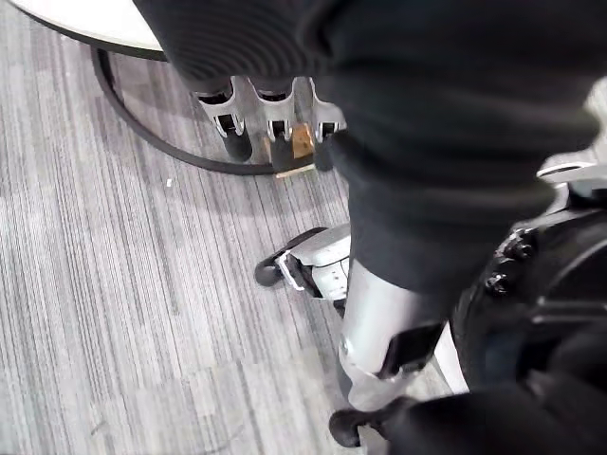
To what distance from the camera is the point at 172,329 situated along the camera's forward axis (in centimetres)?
57.0

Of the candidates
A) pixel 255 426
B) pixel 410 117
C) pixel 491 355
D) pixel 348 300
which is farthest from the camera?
pixel 255 426

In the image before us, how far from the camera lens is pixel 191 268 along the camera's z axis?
586 mm

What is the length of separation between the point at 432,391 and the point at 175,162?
0.721 meters

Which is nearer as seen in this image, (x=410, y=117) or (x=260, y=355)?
(x=410, y=117)

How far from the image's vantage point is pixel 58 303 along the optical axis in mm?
568

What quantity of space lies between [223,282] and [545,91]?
59.1 centimetres

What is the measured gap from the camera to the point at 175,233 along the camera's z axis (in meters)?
0.595

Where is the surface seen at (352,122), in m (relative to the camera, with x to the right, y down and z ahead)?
(0.009, -0.025, 0.063)

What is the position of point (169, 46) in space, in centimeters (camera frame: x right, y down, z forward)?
(-3.7, -4.9, 7.4)

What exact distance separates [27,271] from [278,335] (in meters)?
0.523

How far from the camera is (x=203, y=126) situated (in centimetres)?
62.8

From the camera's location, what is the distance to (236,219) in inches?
23.75

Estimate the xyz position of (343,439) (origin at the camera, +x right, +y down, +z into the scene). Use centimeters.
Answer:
(5.2, 33.5, 47.5)

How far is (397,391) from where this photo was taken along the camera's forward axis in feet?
0.327

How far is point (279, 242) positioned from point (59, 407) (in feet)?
1.722

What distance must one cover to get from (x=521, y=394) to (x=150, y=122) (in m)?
0.742

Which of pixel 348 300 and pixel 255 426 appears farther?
pixel 255 426

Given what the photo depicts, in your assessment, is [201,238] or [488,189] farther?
[201,238]

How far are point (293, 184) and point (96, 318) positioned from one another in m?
0.479

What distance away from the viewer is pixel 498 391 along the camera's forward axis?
8.2 cm

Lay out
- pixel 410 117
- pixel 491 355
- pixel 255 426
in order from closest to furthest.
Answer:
pixel 410 117 → pixel 491 355 → pixel 255 426

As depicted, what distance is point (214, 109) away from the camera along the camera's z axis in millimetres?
137
